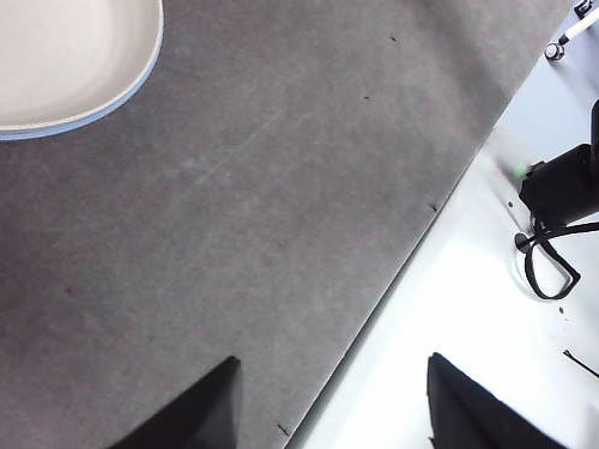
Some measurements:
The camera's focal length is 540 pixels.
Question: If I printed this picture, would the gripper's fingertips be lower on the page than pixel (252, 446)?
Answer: no

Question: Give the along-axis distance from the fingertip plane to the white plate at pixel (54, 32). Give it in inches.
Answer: 9.1 in

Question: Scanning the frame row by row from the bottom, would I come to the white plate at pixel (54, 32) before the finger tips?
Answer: no

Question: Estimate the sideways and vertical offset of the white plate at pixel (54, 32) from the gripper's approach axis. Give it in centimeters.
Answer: left: 16.3 cm, up: 7.3 cm

